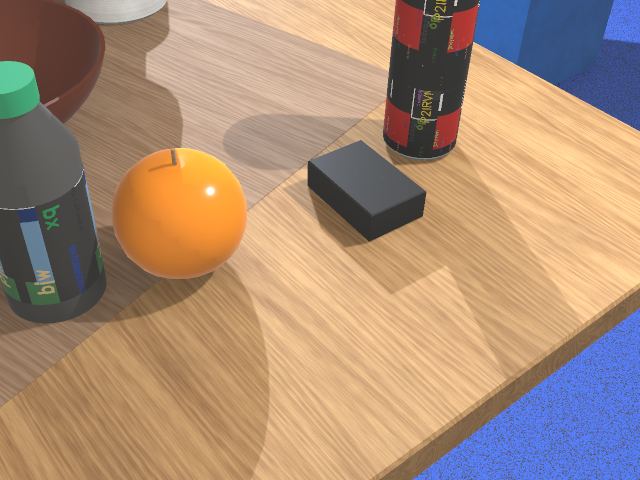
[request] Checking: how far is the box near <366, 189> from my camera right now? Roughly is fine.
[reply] 509 mm
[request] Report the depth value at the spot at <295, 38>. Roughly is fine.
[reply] 697 mm
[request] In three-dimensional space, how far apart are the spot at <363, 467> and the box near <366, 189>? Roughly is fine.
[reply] 187 mm
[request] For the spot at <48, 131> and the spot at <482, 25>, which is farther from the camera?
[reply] the spot at <482, 25>
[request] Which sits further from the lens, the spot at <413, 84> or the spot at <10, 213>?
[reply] the spot at <413, 84>
